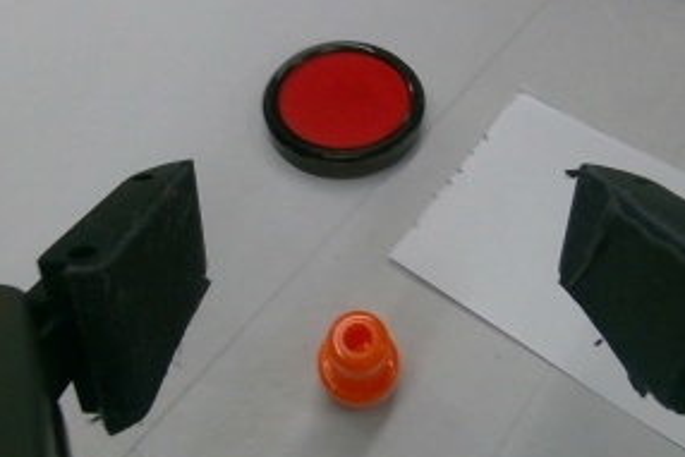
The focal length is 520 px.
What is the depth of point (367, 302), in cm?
18.6
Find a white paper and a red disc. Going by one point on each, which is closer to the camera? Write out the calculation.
White paper: at (482, 247), depth ≈ 19.6 cm
Red disc: at (343, 94), depth ≈ 22.0 cm
Depths: 19.6 < 22.0
Closer to the camera: white paper
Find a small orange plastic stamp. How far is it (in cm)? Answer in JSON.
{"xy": [358, 355], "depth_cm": 14.2}
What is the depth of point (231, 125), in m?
0.228
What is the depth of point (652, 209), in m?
0.087
